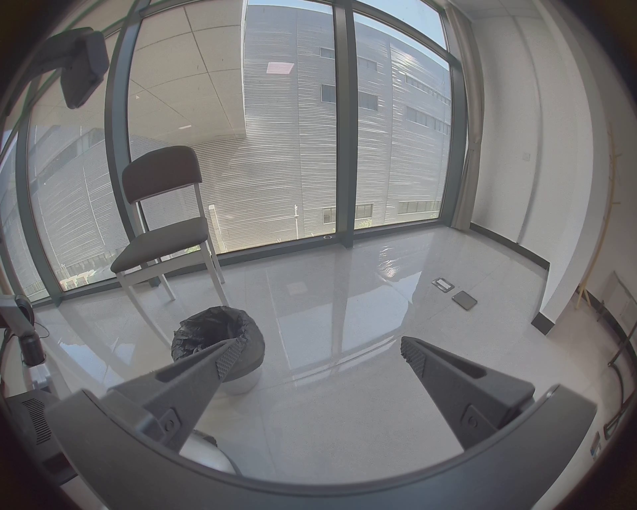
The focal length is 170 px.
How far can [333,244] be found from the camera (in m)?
1.398

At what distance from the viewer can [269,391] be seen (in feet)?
1.545

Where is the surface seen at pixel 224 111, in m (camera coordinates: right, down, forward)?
(-0.567, -0.863, 0.764)

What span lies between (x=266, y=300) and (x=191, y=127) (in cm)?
112.1

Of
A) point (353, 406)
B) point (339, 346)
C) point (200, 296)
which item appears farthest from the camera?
point (200, 296)

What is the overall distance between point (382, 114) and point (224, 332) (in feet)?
5.649

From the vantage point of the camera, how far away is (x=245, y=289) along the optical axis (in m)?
0.933

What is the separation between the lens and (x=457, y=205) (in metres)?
1.656

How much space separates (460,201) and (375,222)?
1.184 meters

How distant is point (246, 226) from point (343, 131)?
3.101ft

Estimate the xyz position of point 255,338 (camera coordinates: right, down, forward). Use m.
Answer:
(-0.174, 0.231, 0.433)

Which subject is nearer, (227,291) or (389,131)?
(227,291)

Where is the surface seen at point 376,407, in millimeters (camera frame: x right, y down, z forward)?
(184, 483, 415)

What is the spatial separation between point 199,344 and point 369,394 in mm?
565

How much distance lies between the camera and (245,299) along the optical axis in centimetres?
86.2

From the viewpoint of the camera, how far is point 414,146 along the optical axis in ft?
4.371

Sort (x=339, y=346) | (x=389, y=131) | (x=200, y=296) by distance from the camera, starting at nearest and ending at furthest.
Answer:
(x=339, y=346), (x=200, y=296), (x=389, y=131)

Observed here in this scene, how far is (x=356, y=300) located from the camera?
0.853m

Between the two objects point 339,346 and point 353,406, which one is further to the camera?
point 339,346

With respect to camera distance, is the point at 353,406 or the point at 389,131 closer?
the point at 353,406

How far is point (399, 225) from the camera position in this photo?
1.614 m

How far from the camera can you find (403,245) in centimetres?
137.3

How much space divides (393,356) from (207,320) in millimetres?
679
